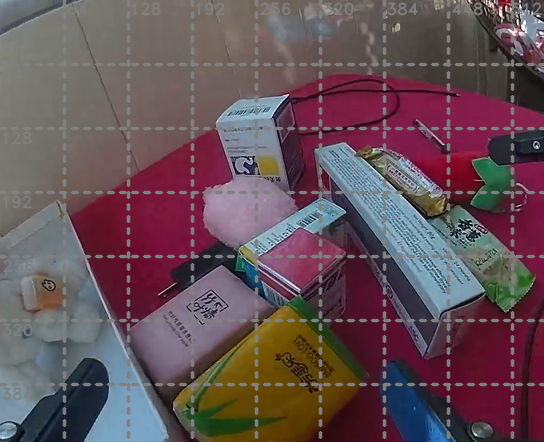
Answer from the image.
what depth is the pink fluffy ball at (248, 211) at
213 millimeters
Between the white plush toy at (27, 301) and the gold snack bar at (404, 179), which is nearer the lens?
The white plush toy
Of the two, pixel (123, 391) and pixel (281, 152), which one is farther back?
Pixel (281, 152)
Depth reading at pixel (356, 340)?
168 millimeters
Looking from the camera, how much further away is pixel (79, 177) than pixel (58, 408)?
282 millimeters
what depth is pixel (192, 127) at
448 millimeters
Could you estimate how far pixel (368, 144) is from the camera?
345 millimeters
